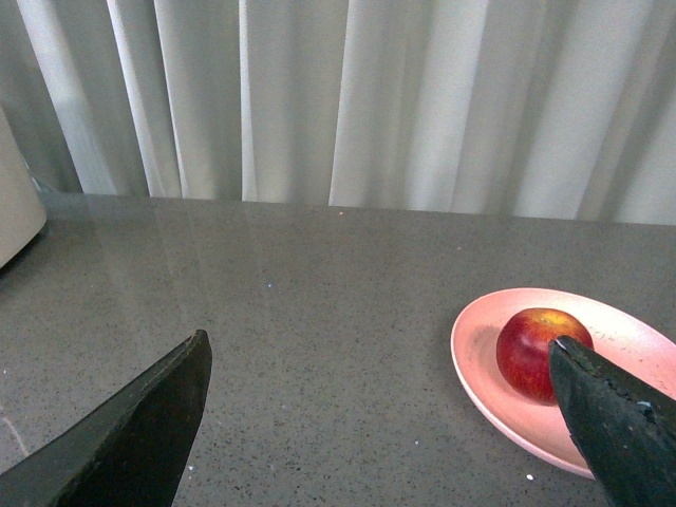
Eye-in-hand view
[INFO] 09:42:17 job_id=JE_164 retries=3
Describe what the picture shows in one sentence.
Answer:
A dark gripper reaches over a speckled grey table toward a pink plate holding a red fruit, with a pale curtain behind.
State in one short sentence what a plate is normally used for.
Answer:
It is used for holding or serving food.
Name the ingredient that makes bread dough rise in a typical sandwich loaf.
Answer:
Yeast
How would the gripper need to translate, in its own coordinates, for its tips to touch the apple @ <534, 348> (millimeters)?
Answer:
Right 158 mm, down 171 mm, forward 191 mm.
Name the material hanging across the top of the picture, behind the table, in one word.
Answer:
Curtain
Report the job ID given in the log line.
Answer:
JE_164
